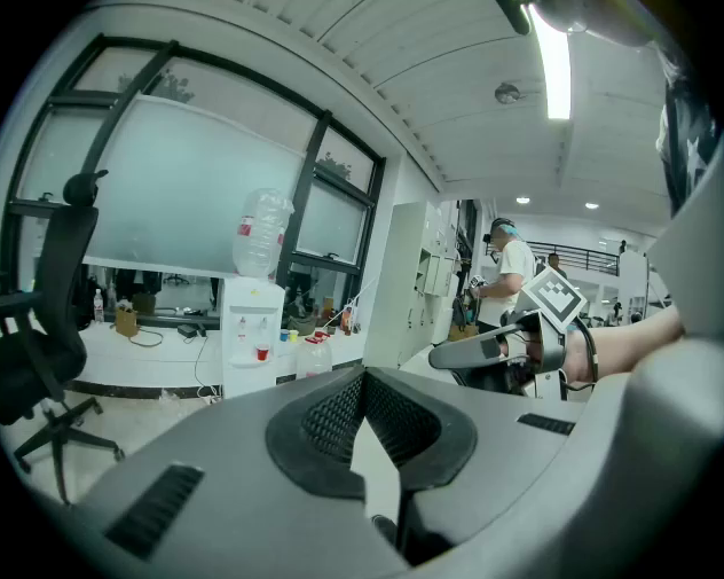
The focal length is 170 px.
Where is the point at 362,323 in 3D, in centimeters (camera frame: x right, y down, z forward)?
(0.6, 38.9, 193.0)

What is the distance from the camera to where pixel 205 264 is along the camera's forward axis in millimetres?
1026

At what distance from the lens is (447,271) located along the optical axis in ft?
5.65

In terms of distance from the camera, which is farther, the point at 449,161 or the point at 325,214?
the point at 449,161

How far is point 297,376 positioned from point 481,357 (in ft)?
4.59

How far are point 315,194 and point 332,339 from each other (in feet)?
4.70

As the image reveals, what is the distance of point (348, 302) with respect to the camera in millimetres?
2132

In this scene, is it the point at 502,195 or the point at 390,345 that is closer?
the point at 390,345

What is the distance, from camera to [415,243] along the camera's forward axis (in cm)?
163.2

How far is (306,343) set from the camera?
121.4 centimetres

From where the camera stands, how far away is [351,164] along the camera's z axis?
179.7cm

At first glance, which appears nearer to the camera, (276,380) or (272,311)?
(272,311)

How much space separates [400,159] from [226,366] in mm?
2624

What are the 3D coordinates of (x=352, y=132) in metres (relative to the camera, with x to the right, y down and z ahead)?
(-0.115, -1.872, 1.631)

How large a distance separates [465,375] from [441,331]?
2424 millimetres

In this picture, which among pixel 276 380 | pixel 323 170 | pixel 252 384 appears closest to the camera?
pixel 252 384

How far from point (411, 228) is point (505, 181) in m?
2.06

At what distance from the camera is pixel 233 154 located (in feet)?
3.12

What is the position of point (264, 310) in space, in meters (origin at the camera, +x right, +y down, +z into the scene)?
(-0.514, 0.110, 0.835)

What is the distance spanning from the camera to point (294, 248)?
56.91 inches

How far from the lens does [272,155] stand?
1.17 meters

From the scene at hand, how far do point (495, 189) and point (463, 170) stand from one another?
60.2 centimetres

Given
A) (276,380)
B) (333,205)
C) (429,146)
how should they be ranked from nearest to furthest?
(276,380), (333,205), (429,146)
